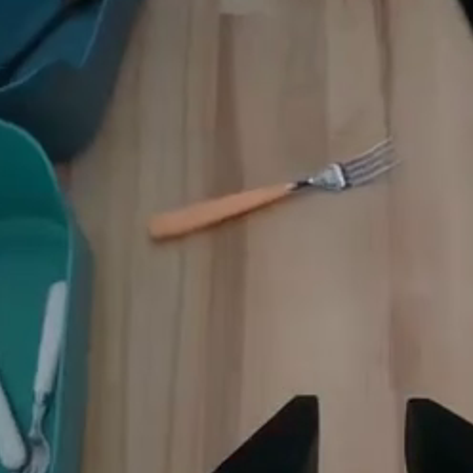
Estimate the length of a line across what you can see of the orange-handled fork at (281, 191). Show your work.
True size ~ 20.3 cm
Opposite edges: (151, 235), (393, 155)
Size in the image = sqrt((393 - 151)**2 + (235 - 155)**2) = 255 px
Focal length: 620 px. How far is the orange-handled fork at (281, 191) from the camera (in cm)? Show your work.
Depth = focal length * true size / size in the image = 620 * 20.3 / 255 = 49.4 cm
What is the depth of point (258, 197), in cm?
48.3
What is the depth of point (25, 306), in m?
0.467
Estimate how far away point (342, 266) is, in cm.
47.6
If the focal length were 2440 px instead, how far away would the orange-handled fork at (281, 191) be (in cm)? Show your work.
Depth = focal length * true size / size in the image = 2440 * 20.3 / 255 = 194.2 cm
